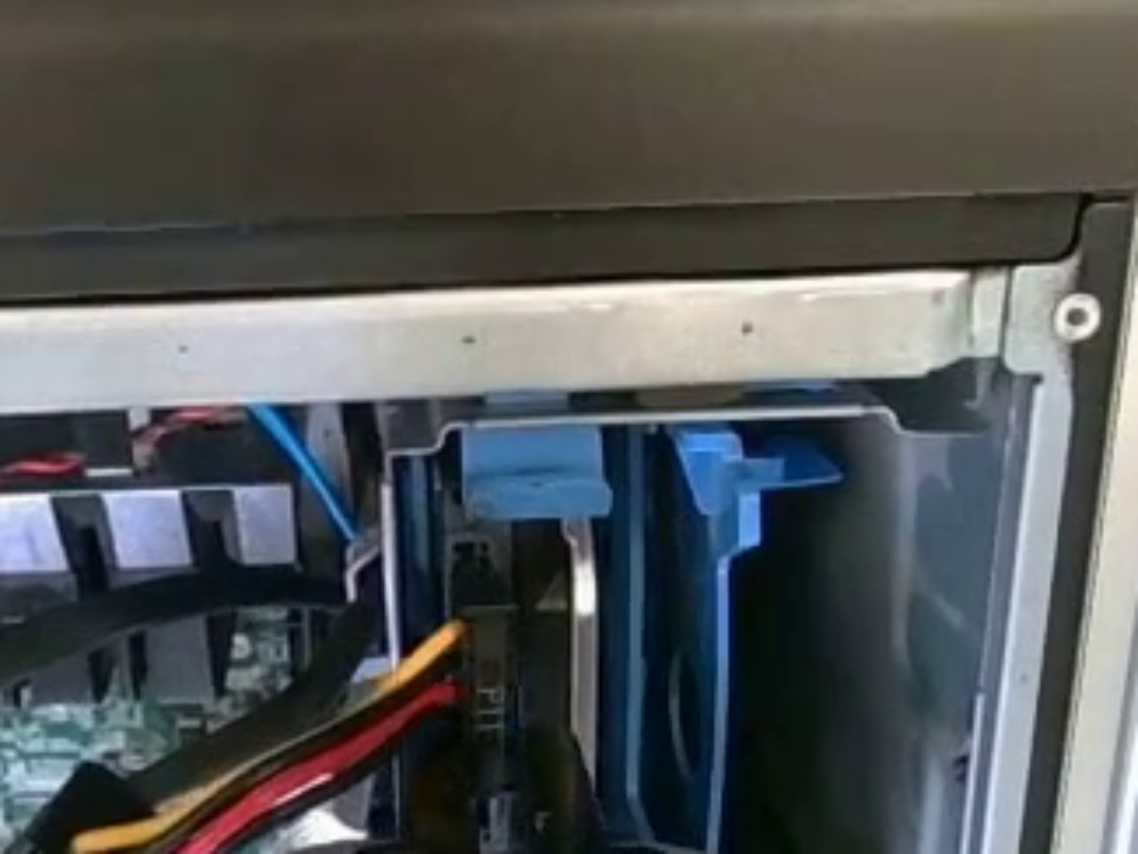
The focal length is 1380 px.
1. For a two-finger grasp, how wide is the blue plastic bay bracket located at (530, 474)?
1.0 centimeters
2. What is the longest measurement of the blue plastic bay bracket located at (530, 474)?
1.5 centimeters
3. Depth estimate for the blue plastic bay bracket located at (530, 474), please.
15.6 centimeters
